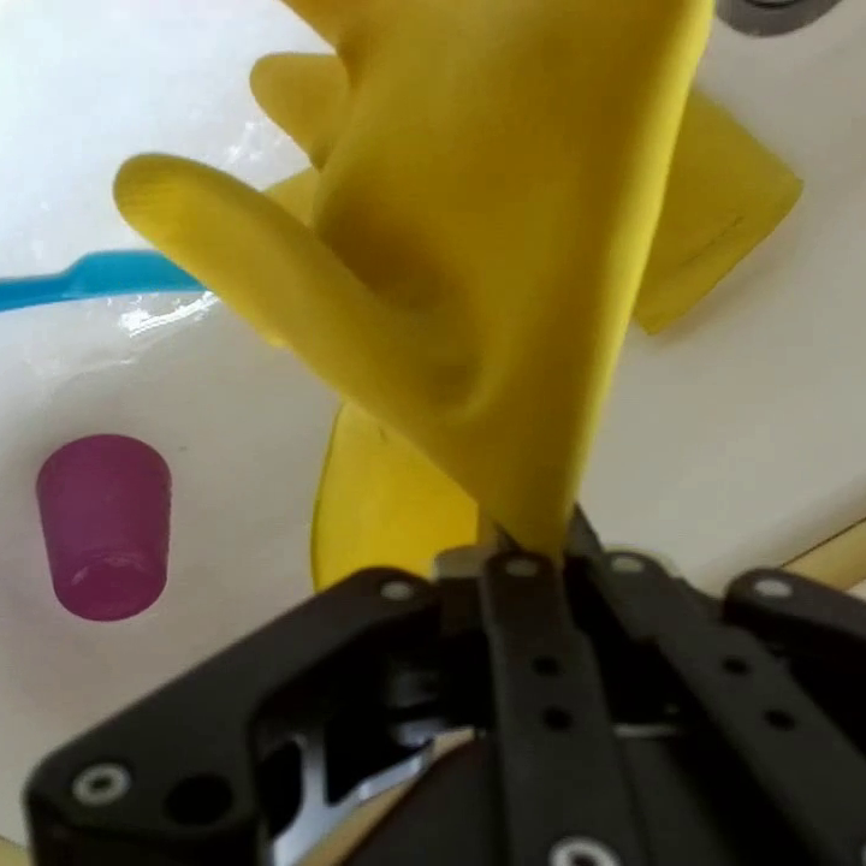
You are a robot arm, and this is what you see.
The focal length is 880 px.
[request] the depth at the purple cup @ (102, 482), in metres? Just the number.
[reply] 0.472
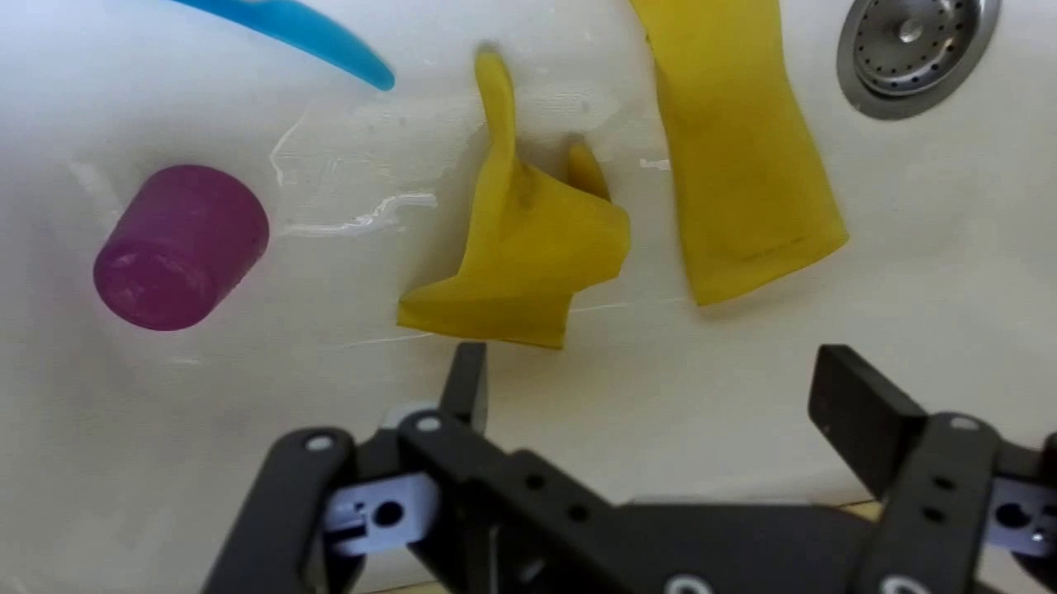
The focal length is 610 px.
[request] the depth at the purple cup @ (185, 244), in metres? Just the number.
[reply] 0.309
